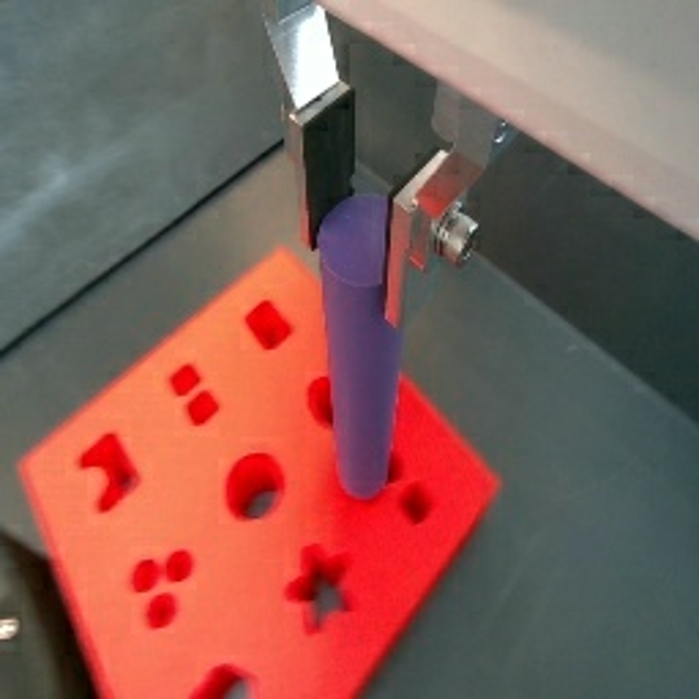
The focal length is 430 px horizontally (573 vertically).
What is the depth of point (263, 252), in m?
0.44
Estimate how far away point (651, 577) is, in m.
0.29
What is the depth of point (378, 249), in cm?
14.3
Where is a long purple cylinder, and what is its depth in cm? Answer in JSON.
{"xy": [364, 348], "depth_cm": 15.8}
